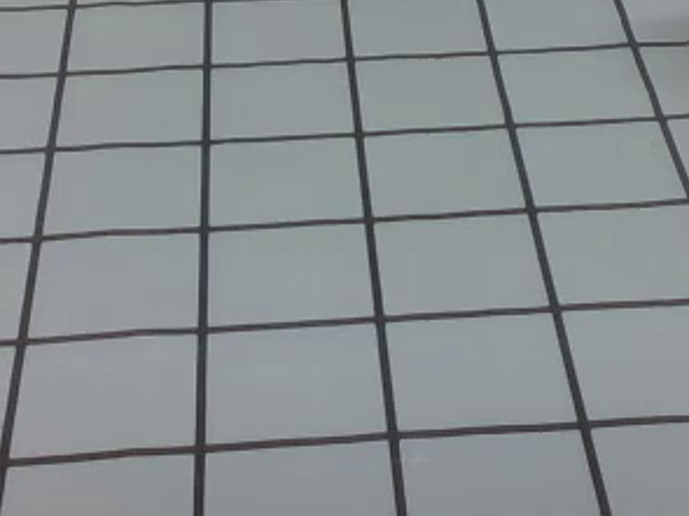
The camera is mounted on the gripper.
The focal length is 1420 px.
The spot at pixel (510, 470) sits 35.5 centimeters from the camera.
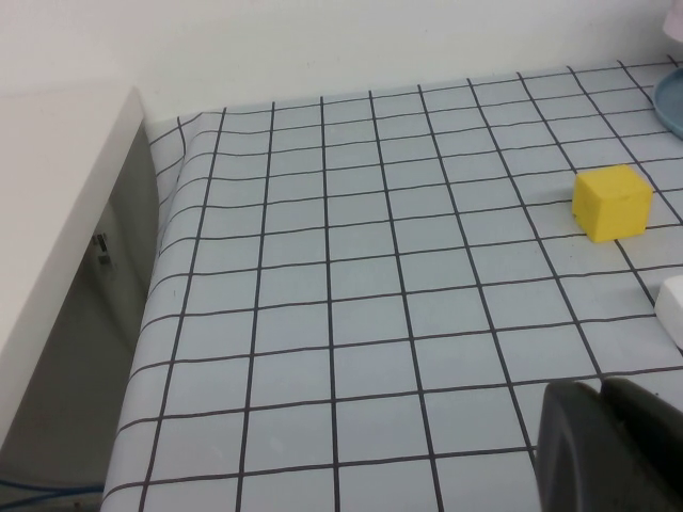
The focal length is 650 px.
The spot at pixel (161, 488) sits 32.8 centimeters from the camera.
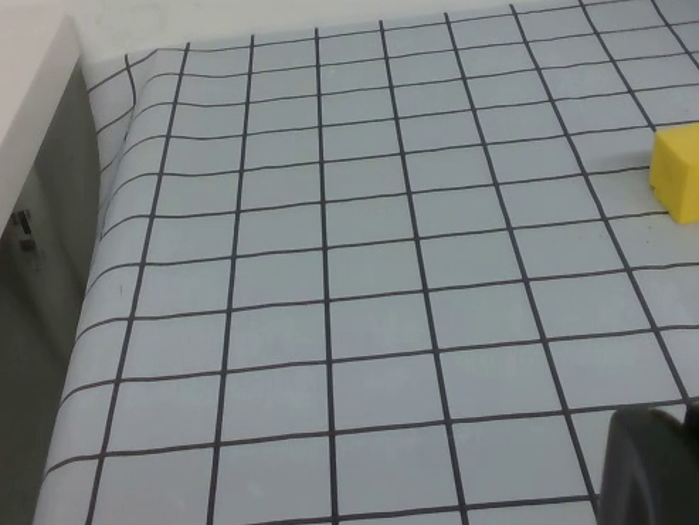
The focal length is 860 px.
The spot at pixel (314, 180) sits 50.5 centimeters from the camera.
